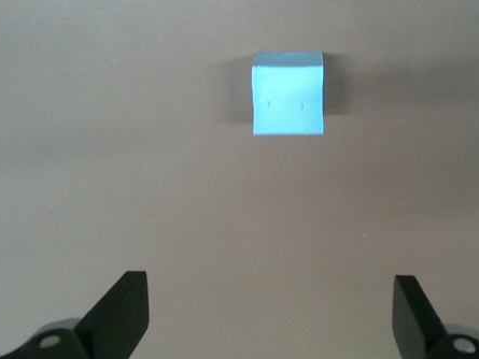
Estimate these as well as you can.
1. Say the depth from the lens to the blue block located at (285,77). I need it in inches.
Depth: 13 in.
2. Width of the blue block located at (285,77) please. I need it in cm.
Something like 6 cm.
